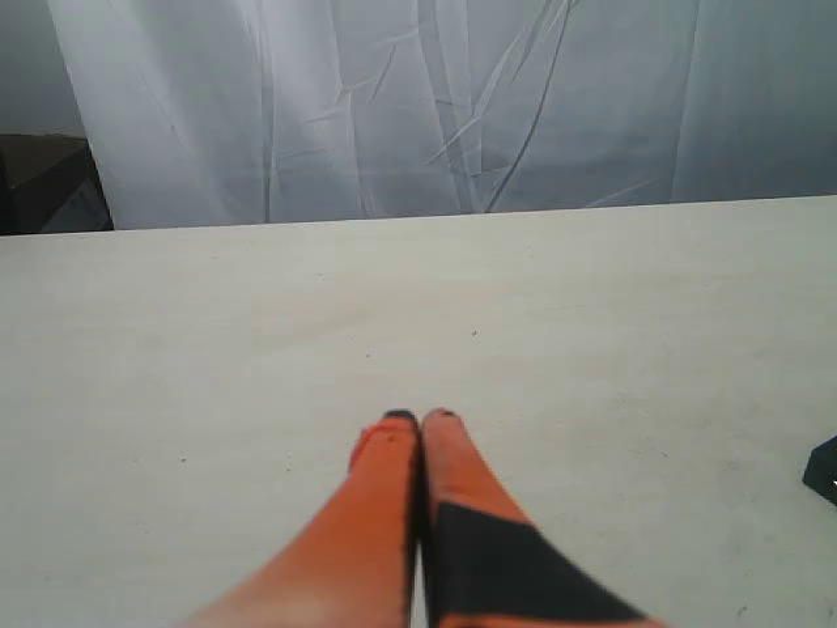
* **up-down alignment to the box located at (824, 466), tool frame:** Down by 14.3 centimeters.
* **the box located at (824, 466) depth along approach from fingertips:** 19.3 centimeters.
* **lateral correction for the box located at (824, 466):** Right.
